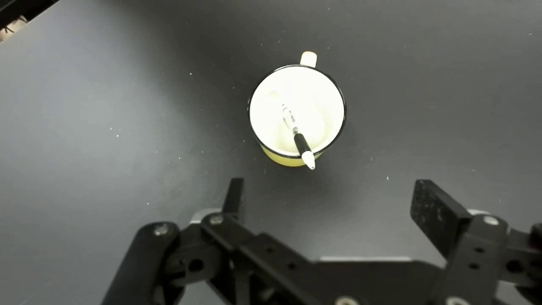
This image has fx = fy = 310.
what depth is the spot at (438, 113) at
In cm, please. 38.6
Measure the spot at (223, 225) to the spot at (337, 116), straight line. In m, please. 0.210
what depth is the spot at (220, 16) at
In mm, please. 418
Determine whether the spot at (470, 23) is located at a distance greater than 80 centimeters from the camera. no
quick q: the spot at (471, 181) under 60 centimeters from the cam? yes
